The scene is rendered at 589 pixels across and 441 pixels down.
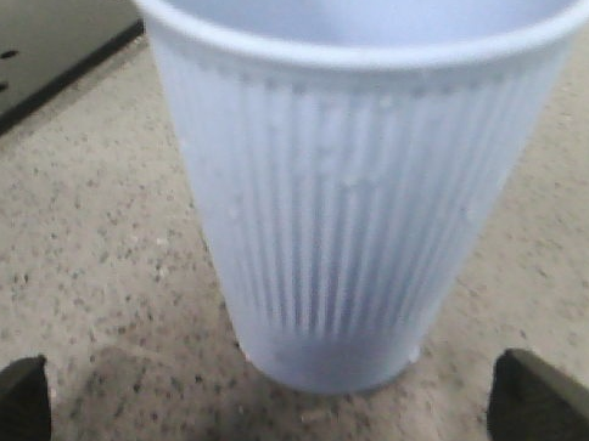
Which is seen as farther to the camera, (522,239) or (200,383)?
(522,239)

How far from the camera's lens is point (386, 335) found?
0.447ft

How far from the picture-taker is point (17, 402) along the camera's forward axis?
3.87 inches

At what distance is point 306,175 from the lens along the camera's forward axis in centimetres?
9.5

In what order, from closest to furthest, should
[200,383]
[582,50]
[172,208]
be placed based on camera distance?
1. [200,383]
2. [172,208]
3. [582,50]

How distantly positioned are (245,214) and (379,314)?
0.04 meters

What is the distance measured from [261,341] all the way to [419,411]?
47 millimetres

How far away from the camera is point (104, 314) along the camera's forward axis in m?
0.18

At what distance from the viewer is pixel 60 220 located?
0.21 metres

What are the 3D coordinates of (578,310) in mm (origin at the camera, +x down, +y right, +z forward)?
(28, 88, 188)

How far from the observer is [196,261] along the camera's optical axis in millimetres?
200

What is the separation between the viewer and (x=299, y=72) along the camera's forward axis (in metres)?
0.08

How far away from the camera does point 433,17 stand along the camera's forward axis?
0.13 m

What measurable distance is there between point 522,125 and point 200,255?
126mm

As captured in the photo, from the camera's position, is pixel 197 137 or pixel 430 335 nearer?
pixel 197 137

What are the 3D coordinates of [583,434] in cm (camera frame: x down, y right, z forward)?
(3.1, 4.2, 8.8)

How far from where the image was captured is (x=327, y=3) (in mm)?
144

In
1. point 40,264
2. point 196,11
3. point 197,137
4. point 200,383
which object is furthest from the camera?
point 40,264

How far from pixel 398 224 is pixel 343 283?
0.062 feet

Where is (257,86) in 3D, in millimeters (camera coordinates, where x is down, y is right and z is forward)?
(-19, -5, 86)

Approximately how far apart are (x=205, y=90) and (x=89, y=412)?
0.342 feet

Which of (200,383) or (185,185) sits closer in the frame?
(200,383)
